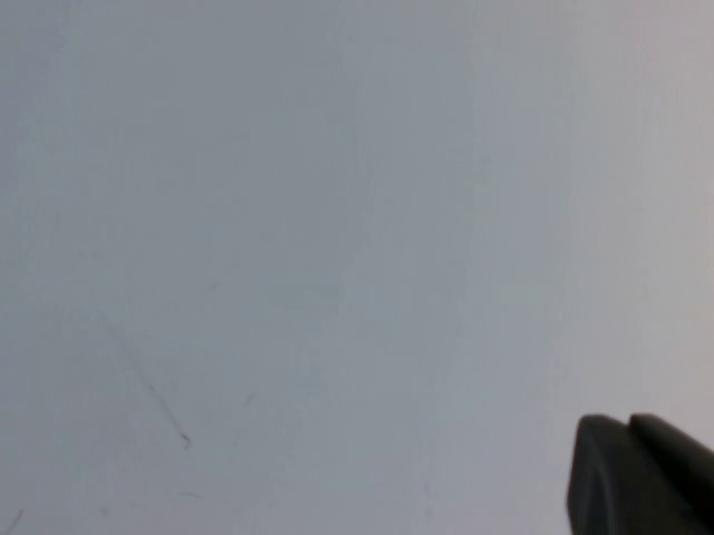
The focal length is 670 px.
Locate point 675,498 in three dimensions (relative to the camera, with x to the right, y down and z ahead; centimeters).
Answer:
(4.1, 2.8, 8.8)

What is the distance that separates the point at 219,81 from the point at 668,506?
0.978ft

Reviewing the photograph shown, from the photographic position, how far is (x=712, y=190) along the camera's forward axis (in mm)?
372

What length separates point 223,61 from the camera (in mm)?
333

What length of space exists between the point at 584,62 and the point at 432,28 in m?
0.082

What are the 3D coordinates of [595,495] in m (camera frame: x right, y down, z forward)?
(0.037, 0.033, 0.104)

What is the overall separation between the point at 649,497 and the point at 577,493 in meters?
0.029

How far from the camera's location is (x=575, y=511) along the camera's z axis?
0.116 m

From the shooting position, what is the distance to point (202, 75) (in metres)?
0.333

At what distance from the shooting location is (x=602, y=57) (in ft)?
1.169

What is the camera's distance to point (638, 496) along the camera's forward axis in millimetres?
88

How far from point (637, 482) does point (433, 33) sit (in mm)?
296

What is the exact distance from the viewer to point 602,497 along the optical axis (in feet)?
0.323

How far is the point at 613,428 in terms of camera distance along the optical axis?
0.108 meters

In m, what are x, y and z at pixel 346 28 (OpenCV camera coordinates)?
(-0.004, -0.127, 0.339)

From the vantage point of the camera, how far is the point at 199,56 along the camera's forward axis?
33.2 cm
